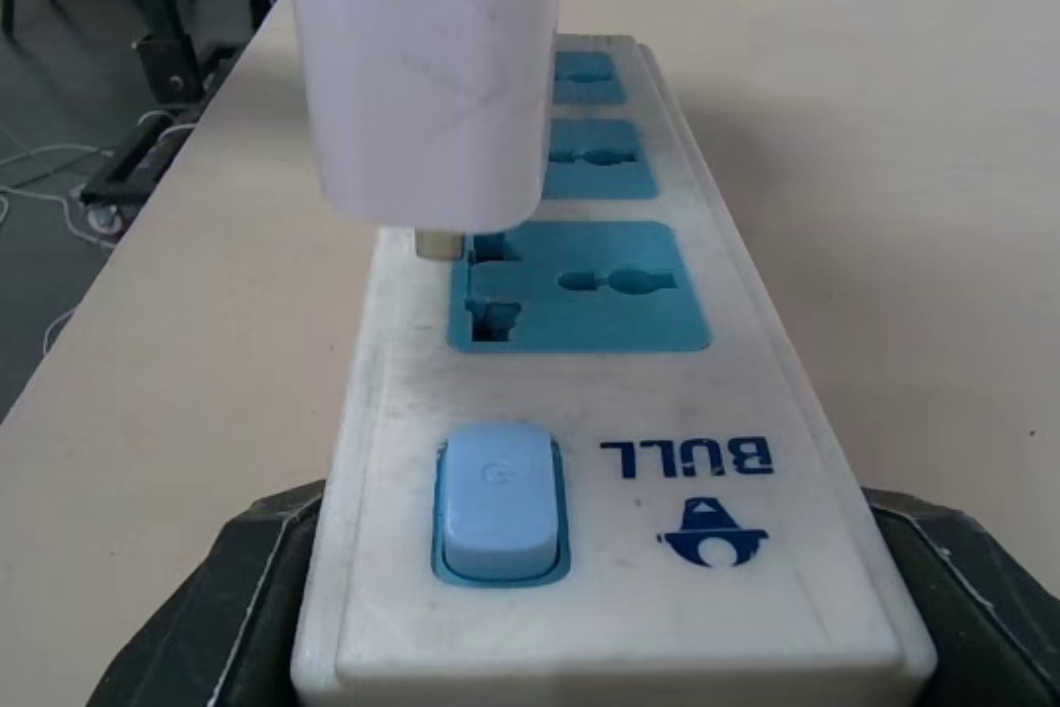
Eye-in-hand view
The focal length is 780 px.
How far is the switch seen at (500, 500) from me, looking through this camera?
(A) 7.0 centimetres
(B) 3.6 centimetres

A

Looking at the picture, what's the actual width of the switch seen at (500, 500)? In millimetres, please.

11 millimetres

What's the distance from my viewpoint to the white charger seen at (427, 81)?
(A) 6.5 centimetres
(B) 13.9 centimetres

A

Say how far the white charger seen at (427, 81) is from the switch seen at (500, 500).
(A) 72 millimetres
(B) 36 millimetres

B

